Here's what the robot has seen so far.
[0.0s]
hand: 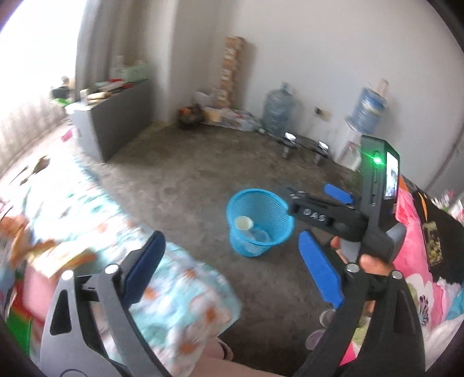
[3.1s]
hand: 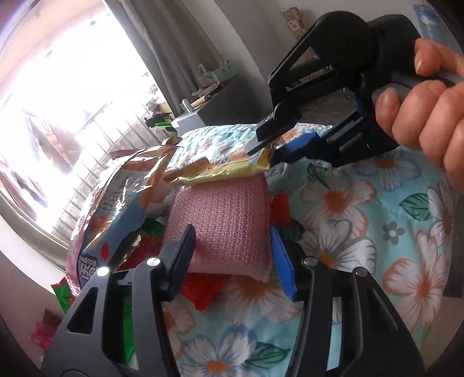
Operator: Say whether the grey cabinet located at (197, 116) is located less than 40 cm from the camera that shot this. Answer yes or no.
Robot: no
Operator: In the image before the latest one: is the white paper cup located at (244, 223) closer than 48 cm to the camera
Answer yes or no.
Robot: no
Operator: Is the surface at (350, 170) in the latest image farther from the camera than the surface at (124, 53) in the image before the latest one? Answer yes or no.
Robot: no
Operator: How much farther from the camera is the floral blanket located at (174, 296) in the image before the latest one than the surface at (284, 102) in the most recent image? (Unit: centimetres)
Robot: 6.3
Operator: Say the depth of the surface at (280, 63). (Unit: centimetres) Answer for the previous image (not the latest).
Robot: 130.5
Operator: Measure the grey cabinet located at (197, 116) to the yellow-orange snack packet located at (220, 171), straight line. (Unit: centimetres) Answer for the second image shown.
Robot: 99.5
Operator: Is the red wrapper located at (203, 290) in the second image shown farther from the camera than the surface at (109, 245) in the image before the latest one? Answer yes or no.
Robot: no
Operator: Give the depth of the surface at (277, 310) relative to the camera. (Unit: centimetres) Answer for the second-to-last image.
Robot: 59.1
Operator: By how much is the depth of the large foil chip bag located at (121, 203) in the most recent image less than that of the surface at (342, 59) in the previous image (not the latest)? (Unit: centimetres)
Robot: 91.2
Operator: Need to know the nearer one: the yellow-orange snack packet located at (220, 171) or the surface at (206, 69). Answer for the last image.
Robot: yellow-orange snack packet located at (220, 171)
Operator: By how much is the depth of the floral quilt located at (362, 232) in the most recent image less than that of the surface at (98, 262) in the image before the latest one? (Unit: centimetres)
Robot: 8.0
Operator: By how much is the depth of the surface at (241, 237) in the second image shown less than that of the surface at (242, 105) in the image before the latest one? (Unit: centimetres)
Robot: 157.9
